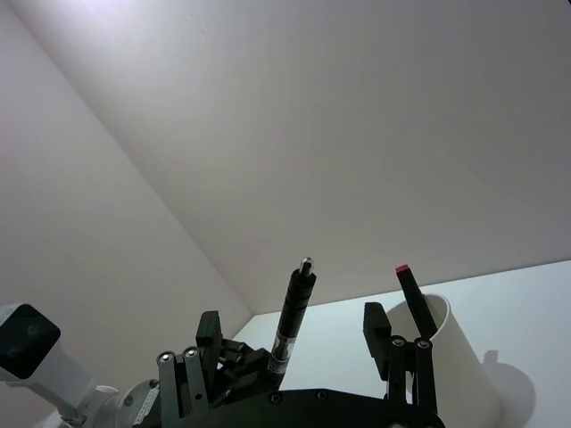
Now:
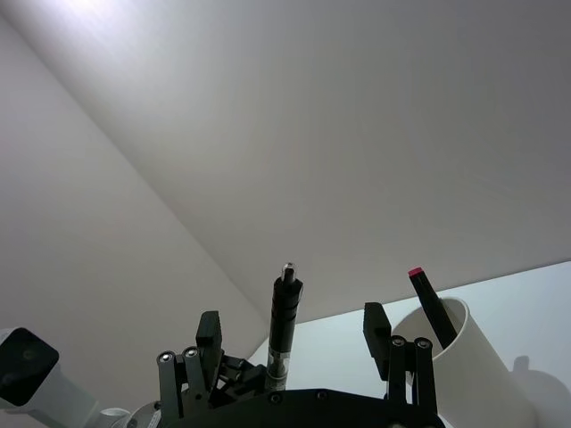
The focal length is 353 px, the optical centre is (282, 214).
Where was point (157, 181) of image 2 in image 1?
[147, 163]
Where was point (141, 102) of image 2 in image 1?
[136, 83]
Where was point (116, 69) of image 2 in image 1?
[112, 46]
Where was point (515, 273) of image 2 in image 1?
[491, 273]
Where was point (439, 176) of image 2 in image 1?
[428, 178]
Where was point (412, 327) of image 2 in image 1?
[397, 320]
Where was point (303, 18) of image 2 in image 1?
[309, 14]
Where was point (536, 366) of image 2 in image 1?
[504, 359]
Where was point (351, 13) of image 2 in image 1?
[356, 14]
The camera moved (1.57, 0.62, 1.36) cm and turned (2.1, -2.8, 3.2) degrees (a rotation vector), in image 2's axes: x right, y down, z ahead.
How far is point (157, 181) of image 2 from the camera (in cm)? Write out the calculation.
Match in image 1: (147, 163)
Lens distortion: small
Corrected for the turn = (147, 163) rotated by (-2.1, 2.8, -3.2) degrees = (165, 184)
Shift in x = 165 − 157 = 8 px, too small to triangulate
Depth by eye ≈ 95.1 cm
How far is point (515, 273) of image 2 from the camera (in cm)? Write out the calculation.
Match in image 1: (491, 273)
Lens distortion: small
Corrected for the turn = (491, 273) rotated by (-2.1, 2.8, -3.2) degrees = (520, 276)
Shift in x = 520 − 515 = 5 px, too small to triangulate
Depth by eye ≈ 48.7 cm
